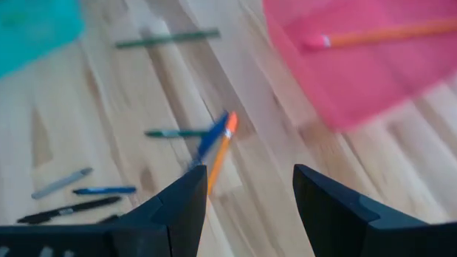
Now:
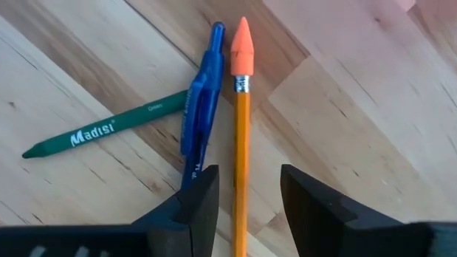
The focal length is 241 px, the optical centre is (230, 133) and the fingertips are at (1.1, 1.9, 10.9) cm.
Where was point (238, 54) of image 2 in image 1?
[229, 122]
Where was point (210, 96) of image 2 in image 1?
[215, 133]
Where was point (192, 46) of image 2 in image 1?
[215, 115]
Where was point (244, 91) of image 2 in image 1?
[227, 135]
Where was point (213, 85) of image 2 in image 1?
[217, 130]
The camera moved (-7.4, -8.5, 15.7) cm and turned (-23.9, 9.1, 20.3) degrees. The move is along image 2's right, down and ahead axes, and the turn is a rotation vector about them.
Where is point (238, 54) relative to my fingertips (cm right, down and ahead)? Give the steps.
Same point in image 1: (229, 122)
Lens distortion: small
With the camera's turn undone = (229, 122) rotated by (23.9, -9.1, -20.3) degrees = (165, 23)
Disparity in x = 165 - 238 = -73 px
Pixels from centre = 165 - 230 = -65 px
Depth = (focal length * move right - pixels from centre * move ahead) / disparity = (241 * (-7.4) - (-65) * 15.7) / (-73) = (-1783.4 - (-1020.5)) / (-73) = -762.9 / (-73) = 10.5 cm
Right of the camera = (x - centre x) * depth / focal length = (238 - 230) * 10.5 / 241 = 0.3 cm
Down from the camera = (y - centre y) * depth / focal length = (54 - 133) * 10.5 / 241 = -3.4 cm
Offset = (right, down, depth) - fingertips = (0.3, -3.4, 10.5) - (1.1, 1.9, 10.9) = (-0.8, -5.3, -0.4) cm
Between the fingers? no
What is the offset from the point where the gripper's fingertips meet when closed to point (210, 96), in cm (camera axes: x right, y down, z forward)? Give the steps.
Same point in image 1: (215, 133)
Lens distortion: small
With the camera's turn undone = (215, 133) rotated by (23.9, -9.1, -20.3) degrees = (155, 41)
Disparity in x = 155 - 210 = -55 px
Pixels from centre = 155 - 230 = -75 px
Depth = (focal length * move right - pixels from centre * move ahead) / disparity = (241 * (-7.4) - (-75) * 15.7) / (-55) = (-1783.4 - (-1177.5)) / (-55) = -605.9 / (-55) = 11.0 cm
Right of the camera = (x - centre x) * depth / focal length = (210 - 230) * 11.0 / 241 = -0.9 cm
Down from the camera = (y - centre y) * depth / focal length = (96 - 133) * 11.0 / 241 = -1.7 cm
Offset = (right, down, depth) - fingertips = (-0.9, -1.7, 11.0) - (1.1, 1.9, 10.9) = (-2.0, -3.6, 0.1) cm
Between the fingers? no
